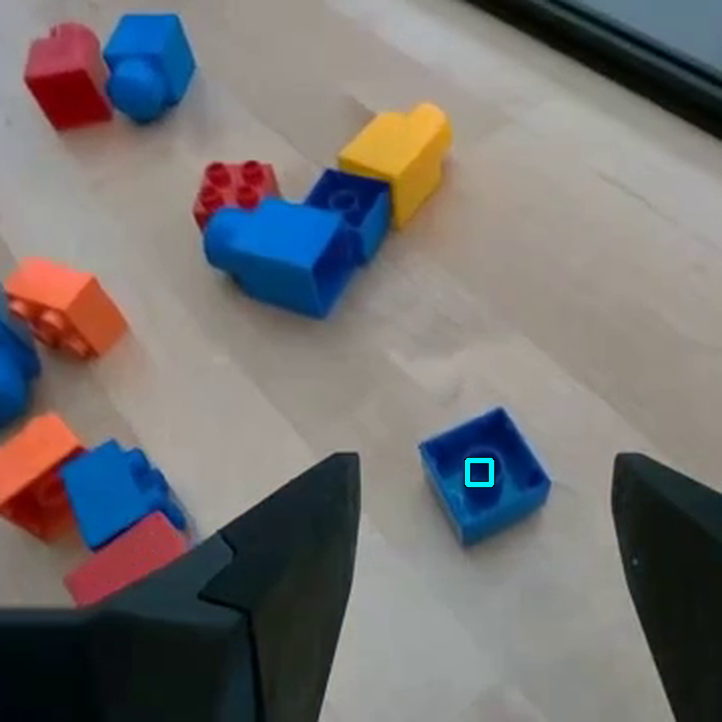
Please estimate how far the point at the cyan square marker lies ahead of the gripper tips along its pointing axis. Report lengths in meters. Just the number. 0.090
